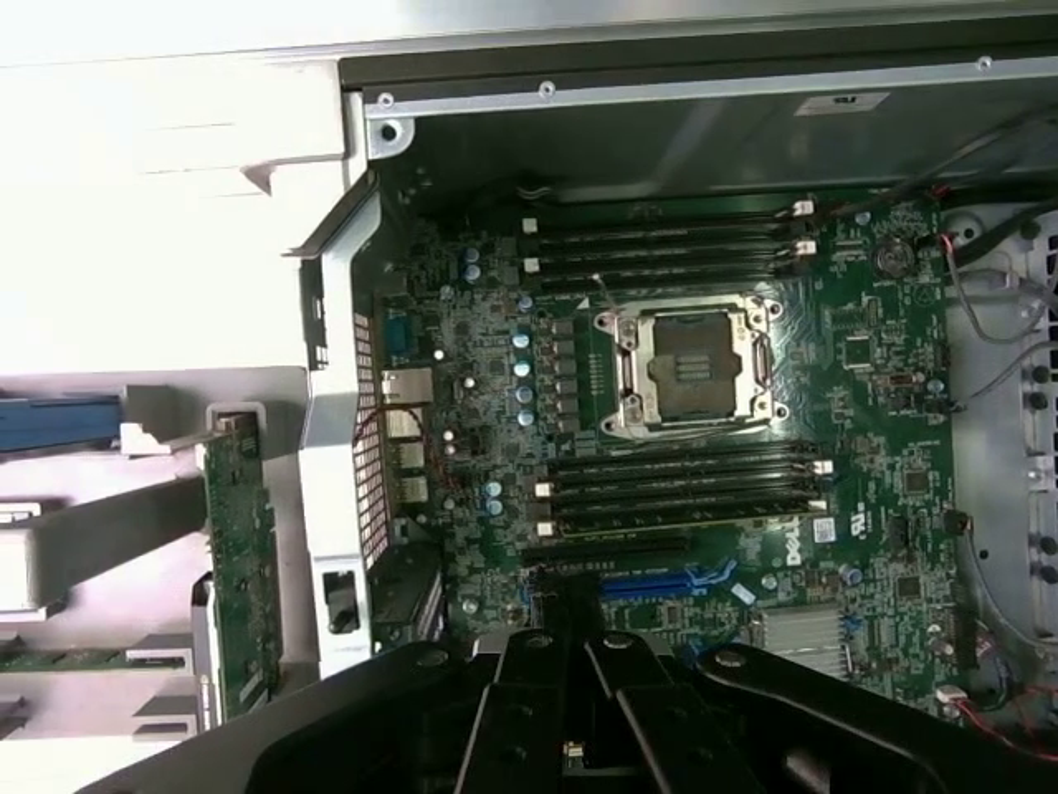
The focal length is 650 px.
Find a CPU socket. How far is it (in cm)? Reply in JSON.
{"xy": [691, 368], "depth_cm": 34.8}
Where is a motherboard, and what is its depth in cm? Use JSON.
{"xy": [681, 401], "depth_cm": 34.8}
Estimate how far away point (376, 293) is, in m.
0.318
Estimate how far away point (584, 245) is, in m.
0.344
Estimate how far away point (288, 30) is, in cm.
35.6
